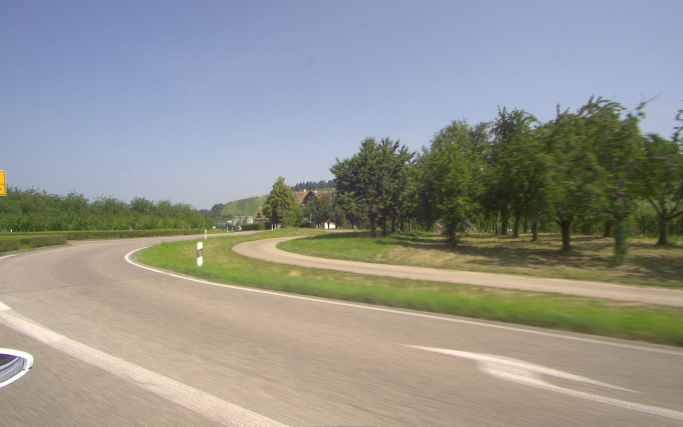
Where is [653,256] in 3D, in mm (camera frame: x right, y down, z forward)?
(17630, 1960, 19780)

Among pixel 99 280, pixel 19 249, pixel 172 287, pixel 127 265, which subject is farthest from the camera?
pixel 19 249

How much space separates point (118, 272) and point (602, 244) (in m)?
31.4

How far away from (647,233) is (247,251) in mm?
49291

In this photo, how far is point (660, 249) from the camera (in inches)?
872

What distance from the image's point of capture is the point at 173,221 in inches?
2507

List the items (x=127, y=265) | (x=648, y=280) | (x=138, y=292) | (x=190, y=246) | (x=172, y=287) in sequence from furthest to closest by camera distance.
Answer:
(x=190, y=246) > (x=127, y=265) > (x=648, y=280) > (x=172, y=287) > (x=138, y=292)

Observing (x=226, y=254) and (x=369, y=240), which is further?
(x=369, y=240)

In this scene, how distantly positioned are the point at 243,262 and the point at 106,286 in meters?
7.38

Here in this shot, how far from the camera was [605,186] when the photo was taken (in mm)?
13571

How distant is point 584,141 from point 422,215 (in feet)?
31.5

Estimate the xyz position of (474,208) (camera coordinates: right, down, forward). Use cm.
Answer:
(794, -65, 2093)

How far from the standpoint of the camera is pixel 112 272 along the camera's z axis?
1078cm

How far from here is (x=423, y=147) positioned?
147ft

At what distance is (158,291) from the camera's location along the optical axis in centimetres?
777

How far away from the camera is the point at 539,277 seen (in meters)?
12.0

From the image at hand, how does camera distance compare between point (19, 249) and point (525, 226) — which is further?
point (525, 226)

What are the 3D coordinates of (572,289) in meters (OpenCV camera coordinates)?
(6.56, 1.90, 9.94)

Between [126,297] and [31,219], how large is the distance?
176 ft

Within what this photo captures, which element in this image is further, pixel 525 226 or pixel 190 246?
pixel 525 226

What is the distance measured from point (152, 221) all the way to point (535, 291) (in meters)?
62.6

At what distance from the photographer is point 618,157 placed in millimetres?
15383

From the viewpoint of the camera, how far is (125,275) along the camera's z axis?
1025 cm
